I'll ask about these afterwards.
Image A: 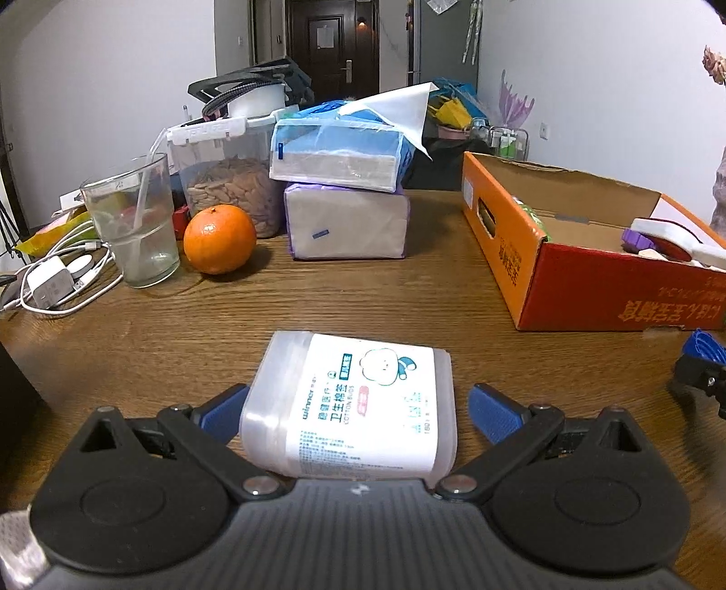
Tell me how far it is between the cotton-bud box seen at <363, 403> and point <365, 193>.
My estimate is 17.8 cm.
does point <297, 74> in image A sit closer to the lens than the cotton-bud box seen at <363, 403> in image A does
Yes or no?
No.
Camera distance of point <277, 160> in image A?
Looks like 24.6 cm.
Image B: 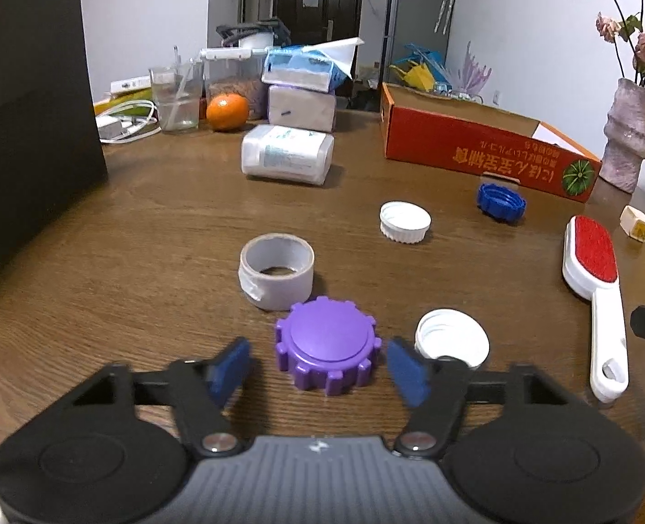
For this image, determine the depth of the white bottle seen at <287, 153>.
30.9 cm, roughly.
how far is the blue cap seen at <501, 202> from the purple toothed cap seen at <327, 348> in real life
They're about 28.0 cm apart.
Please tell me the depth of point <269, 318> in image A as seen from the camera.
I'd estimate 23.4 cm.
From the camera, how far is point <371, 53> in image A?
Around 345.8 cm.
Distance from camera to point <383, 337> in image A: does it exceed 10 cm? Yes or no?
Yes.
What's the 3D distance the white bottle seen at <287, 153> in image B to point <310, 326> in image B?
Close to 20.3 cm.
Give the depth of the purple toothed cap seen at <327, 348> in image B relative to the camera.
It's 14.9 cm away.
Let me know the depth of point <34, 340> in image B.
Looks like 15.2 cm.
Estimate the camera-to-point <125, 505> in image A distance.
4.3 cm.
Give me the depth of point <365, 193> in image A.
Approximately 25.4 cm.
